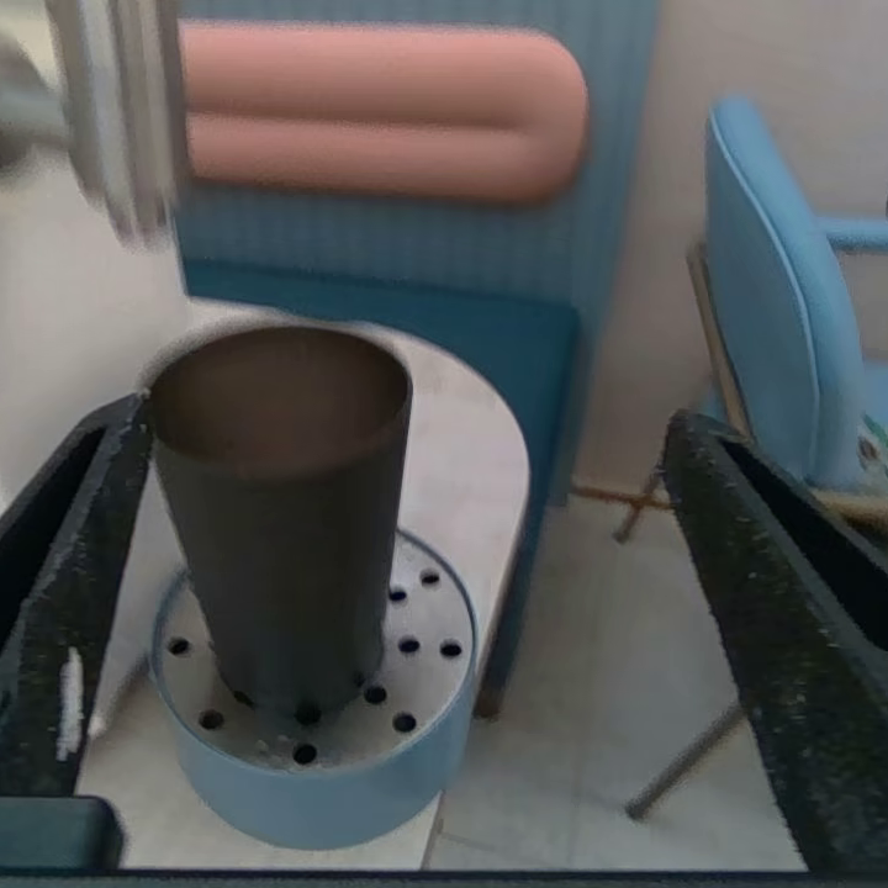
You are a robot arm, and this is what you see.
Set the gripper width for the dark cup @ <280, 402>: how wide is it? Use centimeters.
Width-wise, the dark cup @ <280, 402> comes in at 7.5 centimeters.
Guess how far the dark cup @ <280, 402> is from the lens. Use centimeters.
The dark cup @ <280, 402> sits 28.0 centimeters from the camera.
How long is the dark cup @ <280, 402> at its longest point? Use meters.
From one end to the other, the dark cup @ <280, 402> is roughly 0.137 meters.
